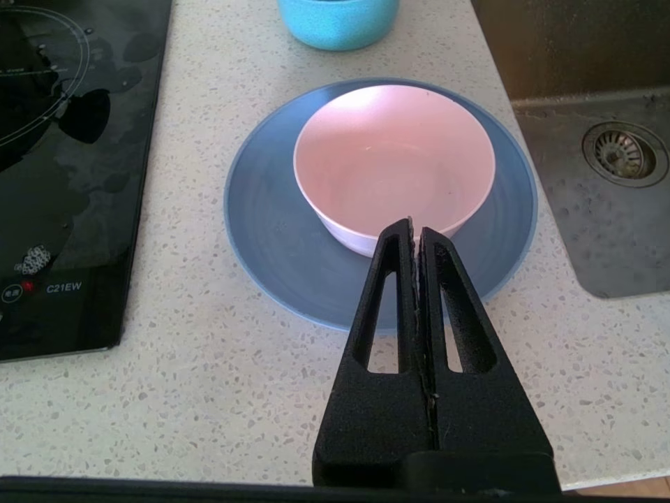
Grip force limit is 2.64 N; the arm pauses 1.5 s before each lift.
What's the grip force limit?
2.64 N
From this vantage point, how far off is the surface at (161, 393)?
26.5 centimeters
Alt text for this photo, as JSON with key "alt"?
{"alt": "A black gripper in front of a pink bowl on a blue plate, on a speckled kitchen counter"}
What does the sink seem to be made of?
Stainless steel
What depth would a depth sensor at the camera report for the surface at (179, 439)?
25.2 centimeters
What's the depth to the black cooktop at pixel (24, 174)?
34.3 centimeters
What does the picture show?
A black gripper reaches toward a pink bowl on a blue plate, on a speckled counter between a black cooktop and a sink.
